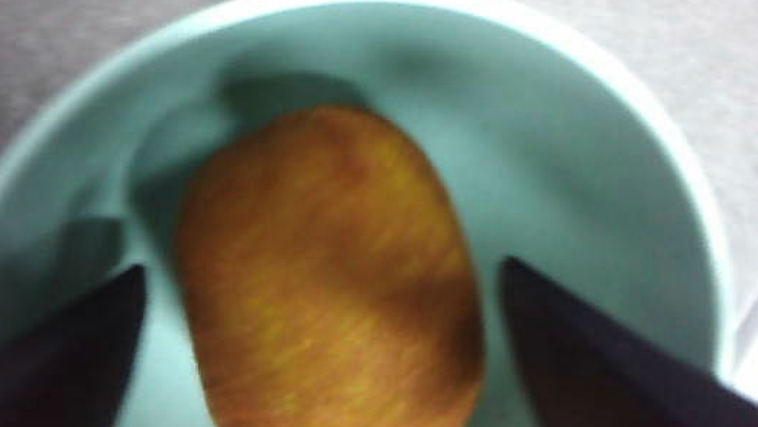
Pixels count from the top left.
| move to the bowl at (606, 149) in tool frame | 4.5 centimetres to the right, 2.8 centimetres up, 0.4 centimetres back. |
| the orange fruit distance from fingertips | 2.1 centimetres. |
